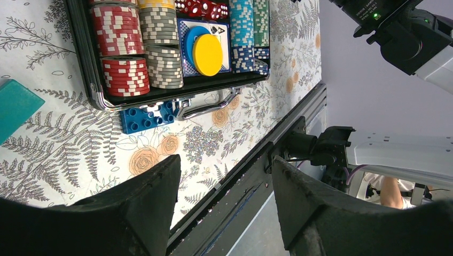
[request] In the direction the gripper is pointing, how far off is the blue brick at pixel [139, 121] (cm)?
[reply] 9.0
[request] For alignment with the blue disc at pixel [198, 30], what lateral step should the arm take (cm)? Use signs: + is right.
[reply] -3.2
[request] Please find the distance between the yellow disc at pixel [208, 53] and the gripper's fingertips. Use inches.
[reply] 6.9
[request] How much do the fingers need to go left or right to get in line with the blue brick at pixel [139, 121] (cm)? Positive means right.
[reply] -9.6
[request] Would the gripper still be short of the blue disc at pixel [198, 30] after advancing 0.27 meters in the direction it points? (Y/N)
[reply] N.
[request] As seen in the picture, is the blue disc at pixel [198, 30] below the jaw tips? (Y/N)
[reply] N.
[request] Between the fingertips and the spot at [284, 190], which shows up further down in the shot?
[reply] The spot at [284, 190].
